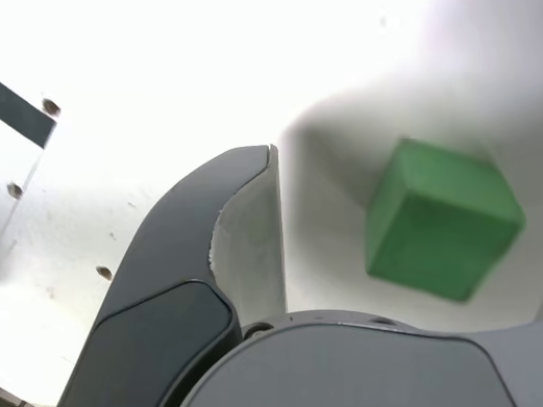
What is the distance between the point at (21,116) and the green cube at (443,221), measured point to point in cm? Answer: ~19.1 cm
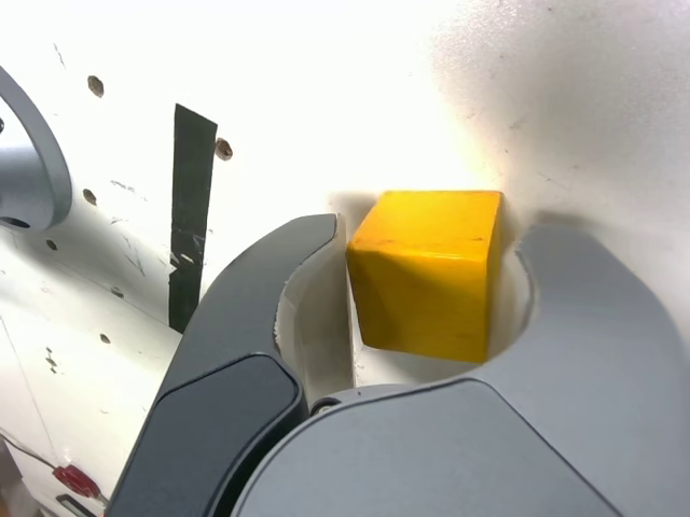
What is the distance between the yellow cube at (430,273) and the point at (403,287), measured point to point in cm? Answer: ~0.9 cm
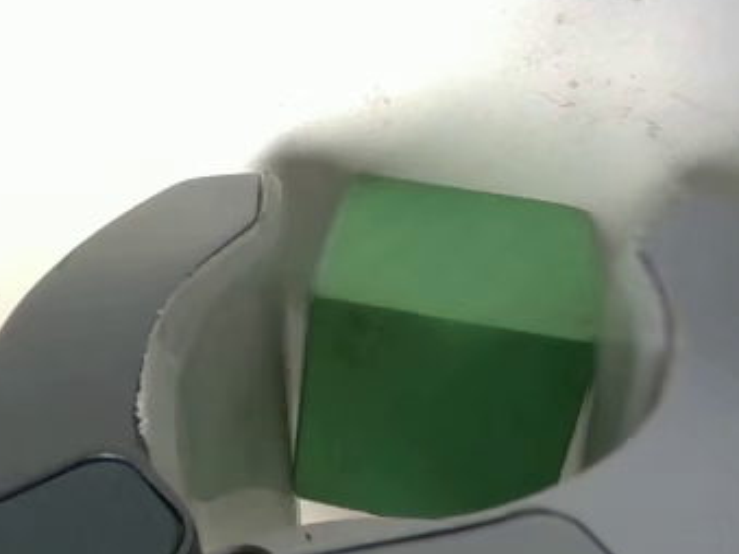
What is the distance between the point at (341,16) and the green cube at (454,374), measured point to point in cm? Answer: ~6.0 cm
